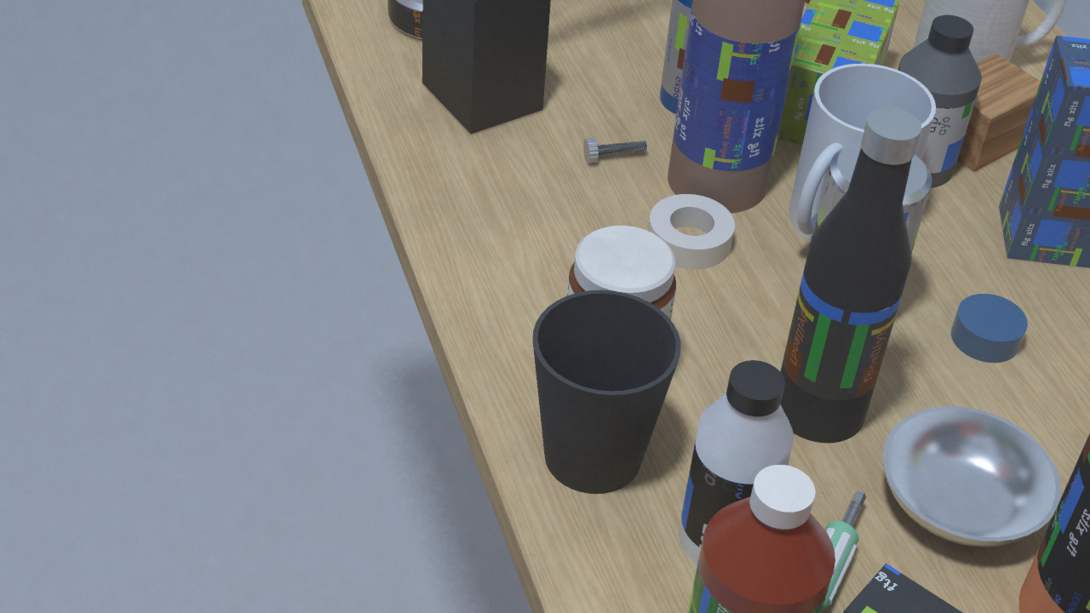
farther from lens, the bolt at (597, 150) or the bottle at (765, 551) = bolt
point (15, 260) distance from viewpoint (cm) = 235.8
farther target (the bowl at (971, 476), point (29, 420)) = point (29, 420)
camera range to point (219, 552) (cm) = 198.9
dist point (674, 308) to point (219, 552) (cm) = 108.0
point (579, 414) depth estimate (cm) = 90.0
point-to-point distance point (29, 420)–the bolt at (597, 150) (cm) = 123.1
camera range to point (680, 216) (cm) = 114.1
